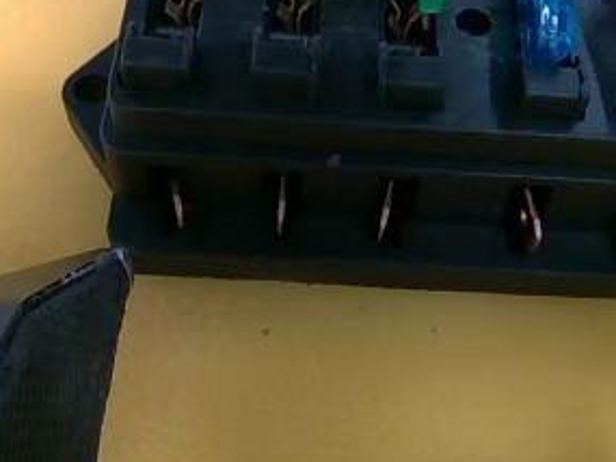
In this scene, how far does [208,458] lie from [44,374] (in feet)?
0.127

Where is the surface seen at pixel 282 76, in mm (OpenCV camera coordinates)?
(-3, -18, 100)

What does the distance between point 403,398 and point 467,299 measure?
1.8 centimetres

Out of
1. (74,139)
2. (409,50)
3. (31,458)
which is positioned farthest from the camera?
(74,139)

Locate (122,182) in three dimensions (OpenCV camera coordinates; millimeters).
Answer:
(-24, -6, 110)

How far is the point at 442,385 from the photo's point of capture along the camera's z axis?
0.377ft

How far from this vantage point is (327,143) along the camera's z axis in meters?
0.105

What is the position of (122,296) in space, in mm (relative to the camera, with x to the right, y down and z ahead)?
(-21, 8, 99)

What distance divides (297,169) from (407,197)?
0.015 m

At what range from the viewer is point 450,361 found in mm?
117

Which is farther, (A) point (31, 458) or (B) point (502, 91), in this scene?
(B) point (502, 91)

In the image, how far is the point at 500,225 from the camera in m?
0.116

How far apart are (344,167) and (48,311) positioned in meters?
0.043

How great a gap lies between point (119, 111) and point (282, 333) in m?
0.038

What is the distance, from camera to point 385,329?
11.9cm

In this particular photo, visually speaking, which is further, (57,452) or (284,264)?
(284,264)

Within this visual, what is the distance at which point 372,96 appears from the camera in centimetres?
10.4

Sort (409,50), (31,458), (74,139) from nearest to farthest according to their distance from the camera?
(31,458) < (409,50) < (74,139)

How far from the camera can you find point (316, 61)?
10.2 centimetres

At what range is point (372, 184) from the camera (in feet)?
0.360

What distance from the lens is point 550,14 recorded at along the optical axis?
0.340ft
